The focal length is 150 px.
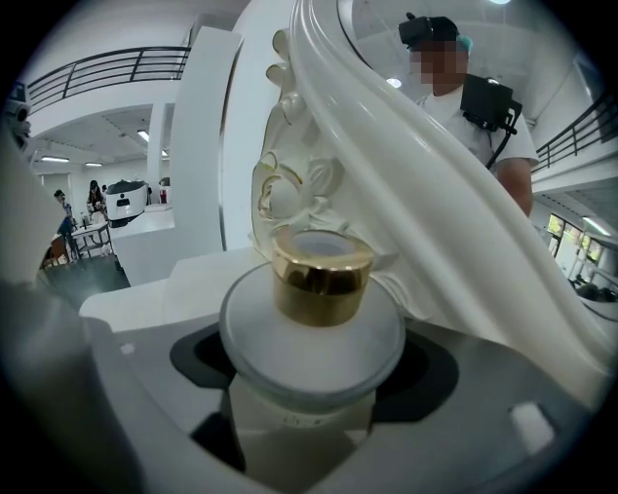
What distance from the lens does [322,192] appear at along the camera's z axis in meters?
0.114

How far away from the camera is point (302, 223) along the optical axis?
5.02 inches

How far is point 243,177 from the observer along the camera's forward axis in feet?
1.915

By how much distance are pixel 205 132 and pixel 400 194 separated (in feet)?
3.118

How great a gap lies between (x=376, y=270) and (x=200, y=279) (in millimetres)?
216

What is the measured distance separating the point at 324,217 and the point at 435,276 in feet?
0.282

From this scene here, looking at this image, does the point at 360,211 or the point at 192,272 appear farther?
the point at 192,272

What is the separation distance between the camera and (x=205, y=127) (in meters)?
0.540

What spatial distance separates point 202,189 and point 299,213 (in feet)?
2.676

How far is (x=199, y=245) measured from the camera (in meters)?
0.732

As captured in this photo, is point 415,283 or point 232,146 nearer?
point 415,283

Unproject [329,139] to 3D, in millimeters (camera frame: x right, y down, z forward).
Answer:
(13, -69, 82)

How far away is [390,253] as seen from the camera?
0.262 feet

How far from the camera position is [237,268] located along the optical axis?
20.8 cm

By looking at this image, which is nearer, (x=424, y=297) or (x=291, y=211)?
(x=424, y=297)

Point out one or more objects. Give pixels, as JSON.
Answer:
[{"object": "small bottle", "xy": [312, 339]}]

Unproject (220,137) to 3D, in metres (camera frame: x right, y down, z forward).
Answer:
(-0.474, -0.583, 0.611)

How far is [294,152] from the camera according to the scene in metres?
0.125
